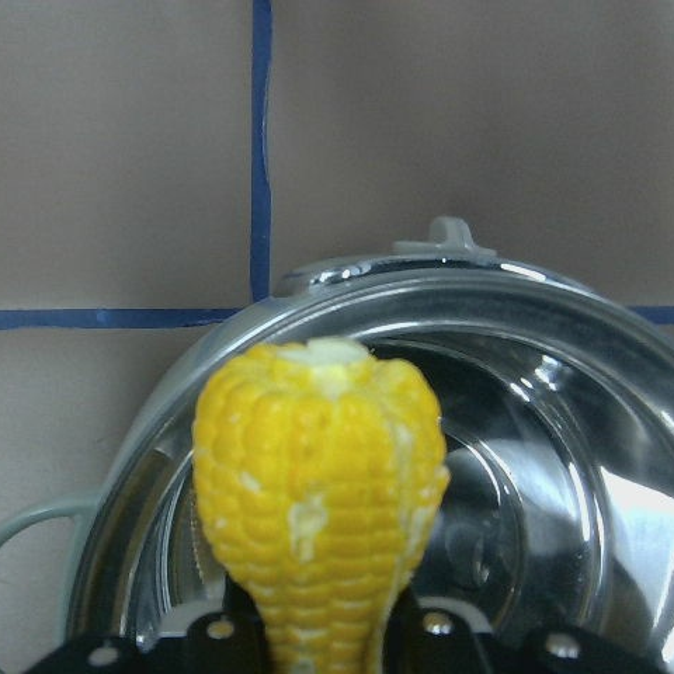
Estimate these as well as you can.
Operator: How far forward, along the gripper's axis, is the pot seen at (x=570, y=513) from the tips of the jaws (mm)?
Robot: around 97 mm
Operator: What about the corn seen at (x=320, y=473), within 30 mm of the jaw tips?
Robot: no
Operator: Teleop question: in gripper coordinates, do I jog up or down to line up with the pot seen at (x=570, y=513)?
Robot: down
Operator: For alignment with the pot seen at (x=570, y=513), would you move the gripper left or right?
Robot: right
